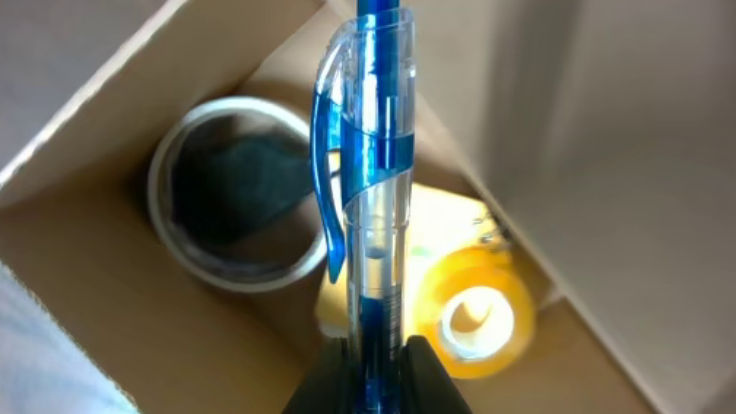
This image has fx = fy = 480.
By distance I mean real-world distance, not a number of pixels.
The direct distance between pixel x=451, y=357 and pixel x=63, y=397 works out to 23.4 cm.
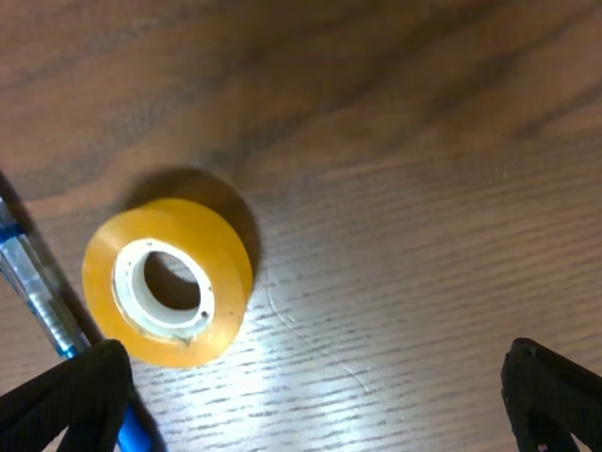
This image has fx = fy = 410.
The direct distance between pixel x=172, y=315 and pixel x=544, y=269 works out to 13.6 cm.
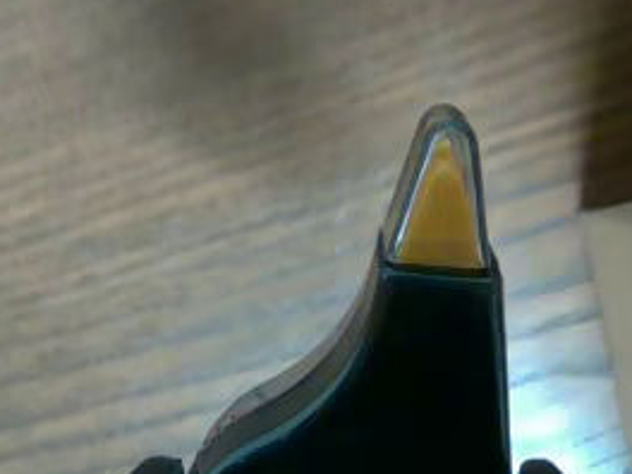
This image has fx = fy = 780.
The direct distance between pixel x=242, y=274 and pixel x=389, y=37 works out to 8.0 cm.
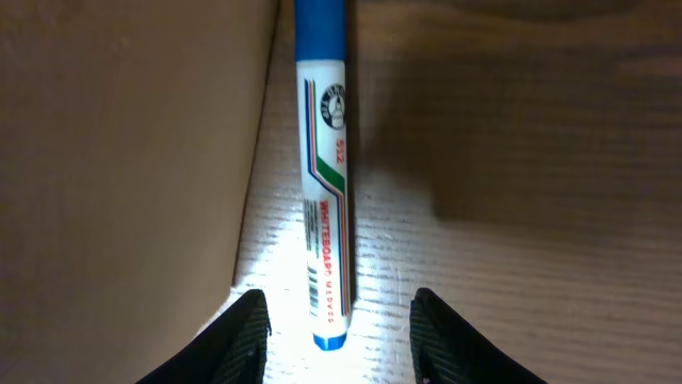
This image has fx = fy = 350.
The direct distance between pixel x=676, y=194 and pixel x=459, y=61 works out to 7.7 cm.
